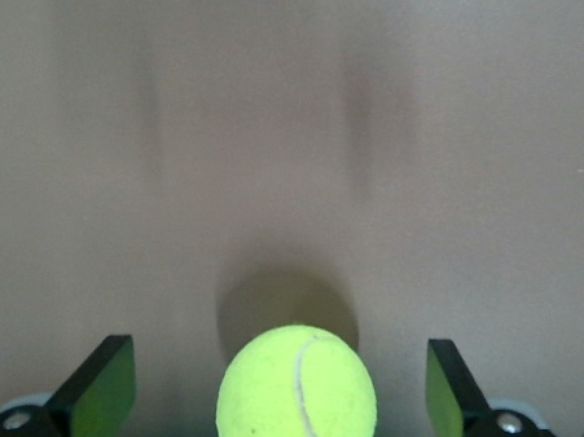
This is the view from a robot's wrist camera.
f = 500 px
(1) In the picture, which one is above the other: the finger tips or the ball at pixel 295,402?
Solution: the finger tips
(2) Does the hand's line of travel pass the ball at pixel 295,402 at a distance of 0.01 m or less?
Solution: no
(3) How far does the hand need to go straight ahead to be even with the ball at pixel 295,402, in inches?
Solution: 0.5
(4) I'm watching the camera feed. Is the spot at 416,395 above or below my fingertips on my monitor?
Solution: below
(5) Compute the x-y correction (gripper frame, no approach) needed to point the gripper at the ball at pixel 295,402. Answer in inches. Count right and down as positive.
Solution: (0.1, 1.0)
